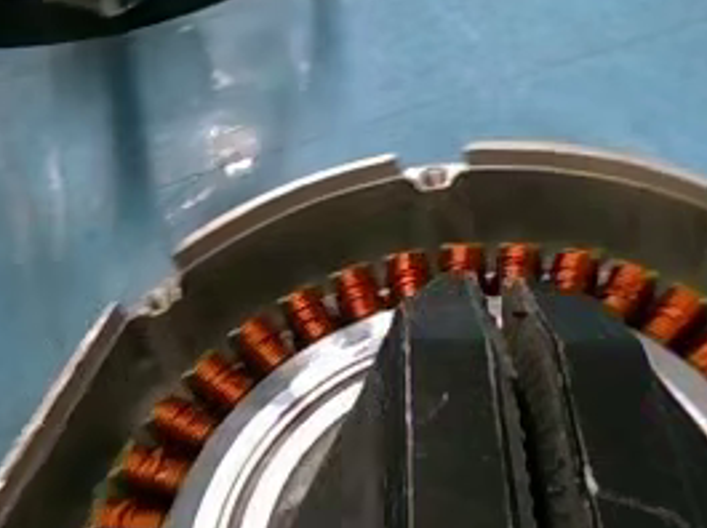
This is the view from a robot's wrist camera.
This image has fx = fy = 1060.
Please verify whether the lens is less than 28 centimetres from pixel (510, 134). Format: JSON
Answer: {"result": true}
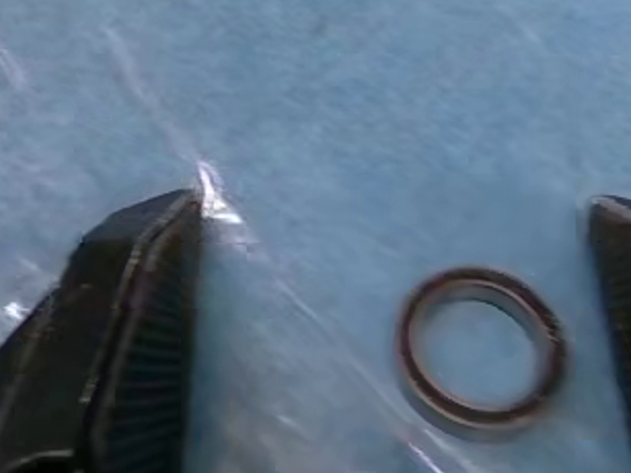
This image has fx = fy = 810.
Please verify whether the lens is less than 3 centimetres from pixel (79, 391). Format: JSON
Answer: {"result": false}
